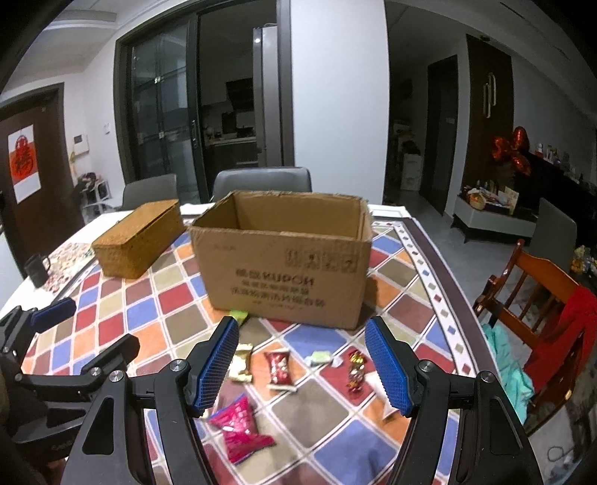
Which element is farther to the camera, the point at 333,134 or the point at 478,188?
the point at 478,188

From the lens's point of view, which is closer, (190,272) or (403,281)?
(403,281)

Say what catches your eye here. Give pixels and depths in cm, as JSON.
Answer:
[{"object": "pink bag", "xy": [239, 427], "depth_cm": 17.6}, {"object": "red packet", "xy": [279, 369], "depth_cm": 25.0}]

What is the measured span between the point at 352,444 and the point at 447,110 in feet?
10.673

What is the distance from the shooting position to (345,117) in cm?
119.9

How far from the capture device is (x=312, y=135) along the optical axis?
128.7 centimetres

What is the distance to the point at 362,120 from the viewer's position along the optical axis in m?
1.195

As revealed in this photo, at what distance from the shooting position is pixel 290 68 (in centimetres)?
104.6

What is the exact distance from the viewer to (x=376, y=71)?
0.996 meters

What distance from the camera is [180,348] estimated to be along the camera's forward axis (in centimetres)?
28.8

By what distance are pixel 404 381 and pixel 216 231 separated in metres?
0.251

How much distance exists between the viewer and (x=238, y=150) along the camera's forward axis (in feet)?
10.481

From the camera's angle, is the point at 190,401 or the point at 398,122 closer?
the point at 190,401

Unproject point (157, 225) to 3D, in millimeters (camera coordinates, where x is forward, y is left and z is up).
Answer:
(486, 357, 79)

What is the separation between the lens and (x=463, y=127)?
66.92 inches

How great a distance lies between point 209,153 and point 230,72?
1.403 metres

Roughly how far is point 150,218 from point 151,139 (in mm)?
1597

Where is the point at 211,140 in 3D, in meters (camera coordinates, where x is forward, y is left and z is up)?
(3.250, 1.500, 1.935)
